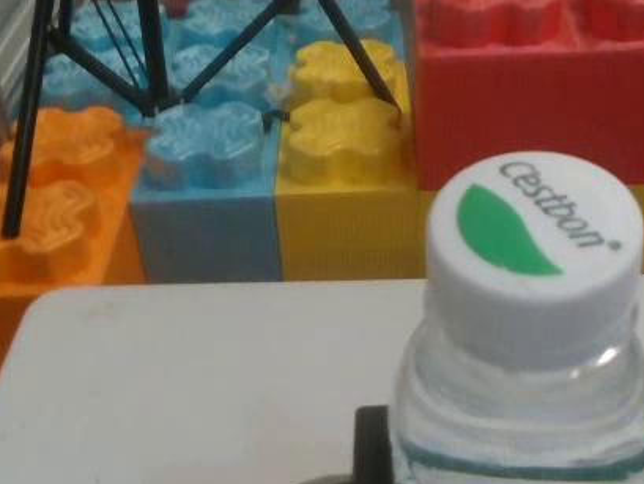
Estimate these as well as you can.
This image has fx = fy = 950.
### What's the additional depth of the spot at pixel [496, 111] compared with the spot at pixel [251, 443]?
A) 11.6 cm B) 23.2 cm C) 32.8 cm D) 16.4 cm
C

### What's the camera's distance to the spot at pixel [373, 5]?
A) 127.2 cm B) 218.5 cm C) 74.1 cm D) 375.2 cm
A

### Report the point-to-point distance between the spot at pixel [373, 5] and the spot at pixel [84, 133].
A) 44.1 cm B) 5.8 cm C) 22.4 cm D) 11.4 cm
A

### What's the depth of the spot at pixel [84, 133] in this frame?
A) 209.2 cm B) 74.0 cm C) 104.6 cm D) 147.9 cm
C

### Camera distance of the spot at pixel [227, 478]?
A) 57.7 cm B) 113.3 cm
A

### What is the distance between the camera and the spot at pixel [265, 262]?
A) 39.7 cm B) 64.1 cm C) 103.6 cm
C

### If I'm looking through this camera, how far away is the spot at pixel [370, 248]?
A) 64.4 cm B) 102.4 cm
B

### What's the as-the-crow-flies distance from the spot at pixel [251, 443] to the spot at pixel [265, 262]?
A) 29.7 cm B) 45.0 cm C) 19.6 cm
B

